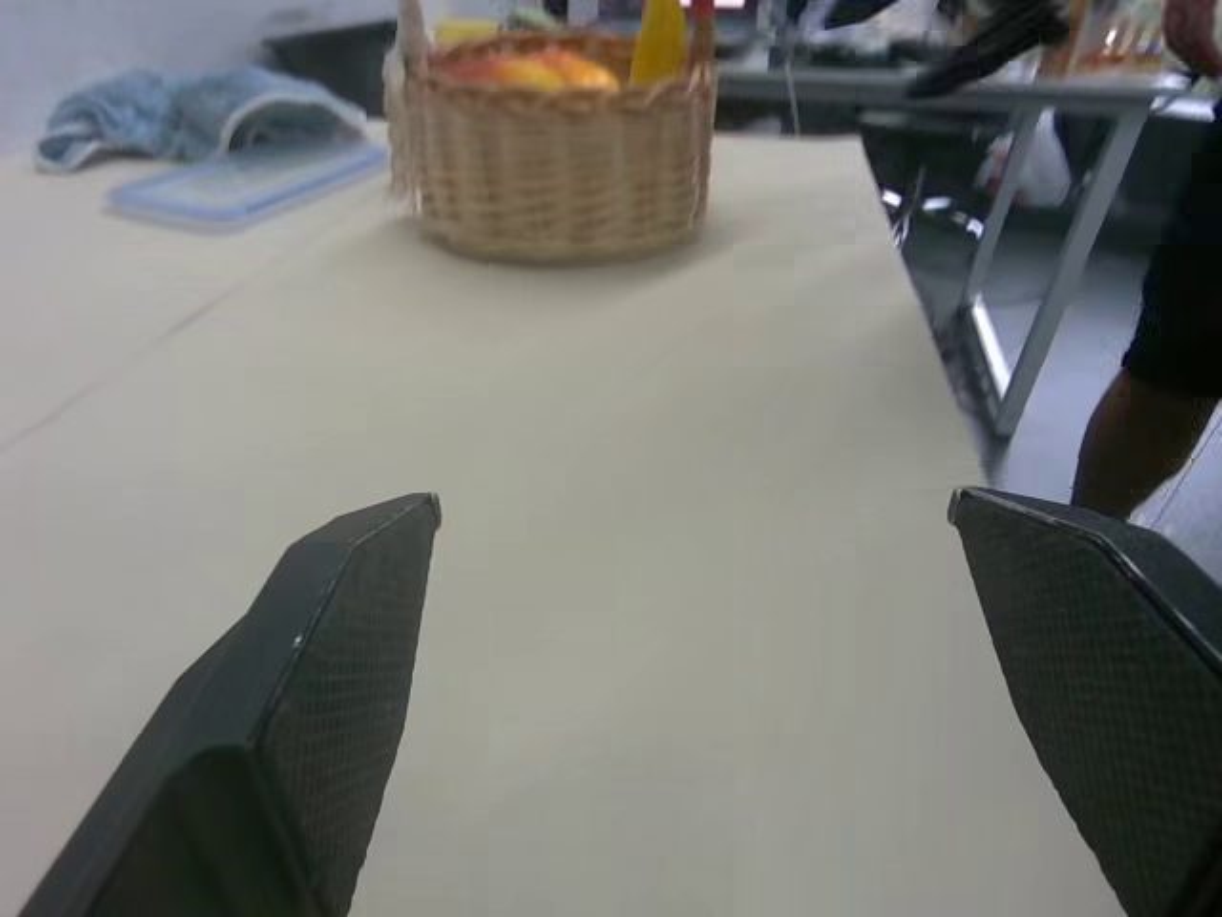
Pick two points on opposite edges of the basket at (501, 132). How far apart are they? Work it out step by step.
Actual size ≈ 20.1 cm
Endpoints: (390, 124), (708, 149)
Apparent size = √((708 - 390)² + (149 - 124)²) = 319 px
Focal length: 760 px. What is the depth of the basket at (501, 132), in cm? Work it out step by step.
Distance from the camera = focal length · actual size / apparent size = 760 · 20.1 / 319 = 47.9 cm
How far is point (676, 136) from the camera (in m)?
0.444
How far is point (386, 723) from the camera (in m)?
0.080
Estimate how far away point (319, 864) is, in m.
0.064
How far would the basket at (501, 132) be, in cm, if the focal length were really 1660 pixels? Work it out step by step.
Distance from the camera = focal length · actual size / apparent size = 1660 · 20.1 / 319 = 104.6 cm
